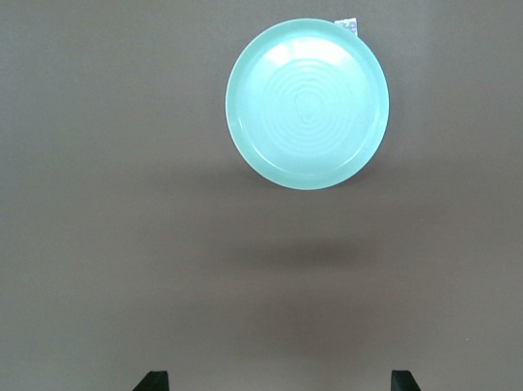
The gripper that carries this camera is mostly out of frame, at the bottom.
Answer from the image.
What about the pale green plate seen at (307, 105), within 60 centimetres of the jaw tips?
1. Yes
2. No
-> 1. Yes
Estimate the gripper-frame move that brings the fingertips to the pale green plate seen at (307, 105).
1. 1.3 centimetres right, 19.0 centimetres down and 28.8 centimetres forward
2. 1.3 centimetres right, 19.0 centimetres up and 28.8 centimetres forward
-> 2. 1.3 centimetres right, 19.0 centimetres up and 28.8 centimetres forward
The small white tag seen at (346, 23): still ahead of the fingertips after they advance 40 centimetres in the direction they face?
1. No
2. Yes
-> 1. No
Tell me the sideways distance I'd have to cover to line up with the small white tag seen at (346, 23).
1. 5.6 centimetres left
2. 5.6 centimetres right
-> 2. 5.6 centimetres right
